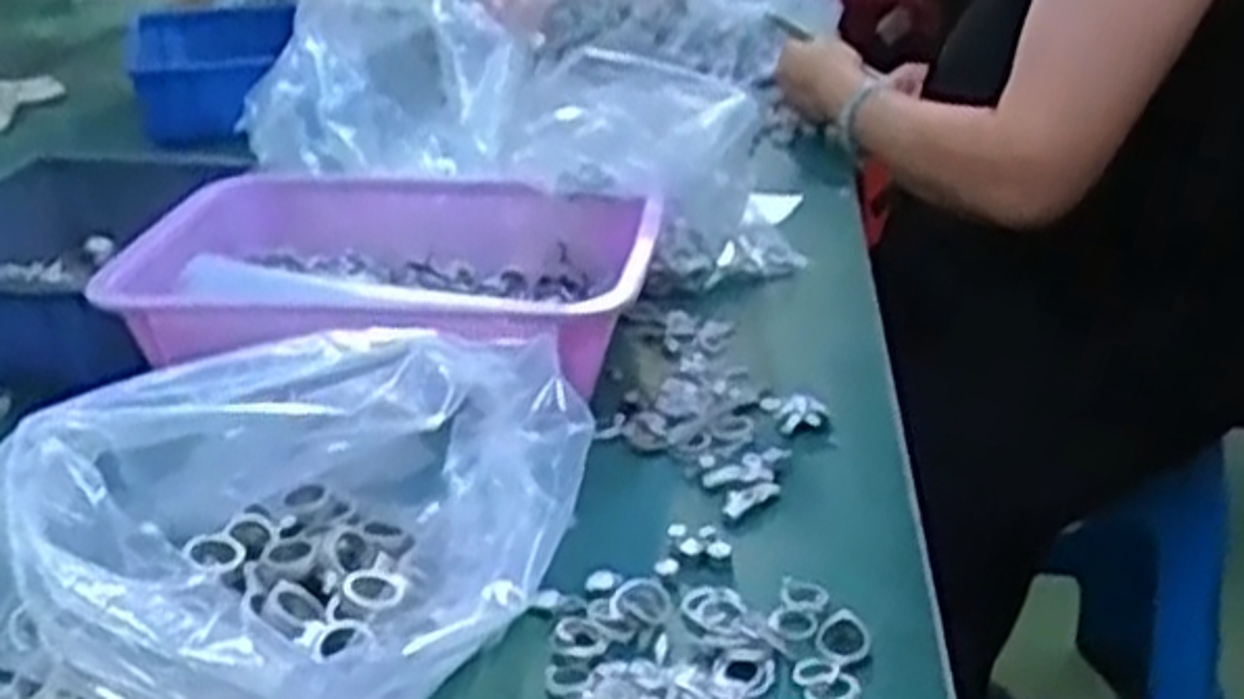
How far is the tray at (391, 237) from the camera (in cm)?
87.0
